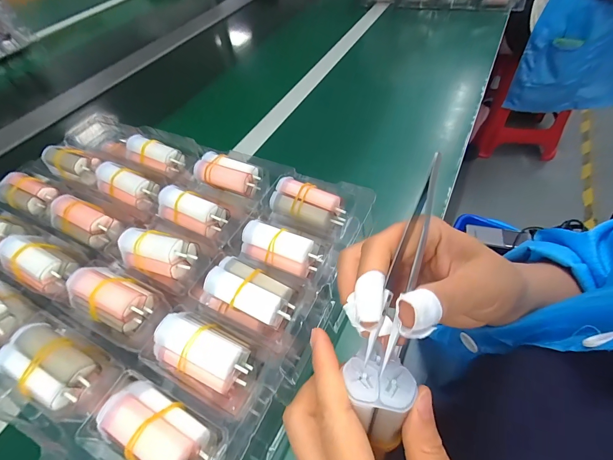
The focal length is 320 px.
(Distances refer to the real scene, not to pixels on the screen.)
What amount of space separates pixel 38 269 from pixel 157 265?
103 mm

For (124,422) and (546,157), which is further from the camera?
(546,157)

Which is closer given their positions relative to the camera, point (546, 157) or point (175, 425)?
point (175, 425)

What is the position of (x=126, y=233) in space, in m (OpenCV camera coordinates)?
(-0.156, 0.003, 0.275)

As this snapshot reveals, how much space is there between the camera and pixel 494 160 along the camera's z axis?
148.0cm

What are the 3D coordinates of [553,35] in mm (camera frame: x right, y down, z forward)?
(886, -699, 1143)

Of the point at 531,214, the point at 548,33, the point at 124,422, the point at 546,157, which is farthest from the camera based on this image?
the point at 531,214

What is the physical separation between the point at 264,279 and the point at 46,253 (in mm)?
197

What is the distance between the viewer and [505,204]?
1.606 metres

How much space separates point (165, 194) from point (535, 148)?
1645 millimetres

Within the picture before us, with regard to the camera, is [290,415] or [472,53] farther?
[472,53]

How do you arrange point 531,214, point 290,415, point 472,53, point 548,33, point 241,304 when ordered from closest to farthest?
1. point 290,415
2. point 241,304
3. point 472,53
4. point 548,33
5. point 531,214

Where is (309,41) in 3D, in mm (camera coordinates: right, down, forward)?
(9, -682, 1151)

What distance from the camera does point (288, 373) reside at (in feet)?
0.901

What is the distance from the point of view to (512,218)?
1.614 metres

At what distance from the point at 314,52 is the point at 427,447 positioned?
128.0 centimetres

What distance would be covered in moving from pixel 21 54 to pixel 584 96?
1.905m

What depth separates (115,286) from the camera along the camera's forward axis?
248 mm

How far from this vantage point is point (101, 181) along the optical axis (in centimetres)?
33.7

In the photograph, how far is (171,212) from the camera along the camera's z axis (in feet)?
1.003

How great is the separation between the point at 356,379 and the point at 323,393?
18 mm

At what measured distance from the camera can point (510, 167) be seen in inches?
58.90

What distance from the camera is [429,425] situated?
154mm
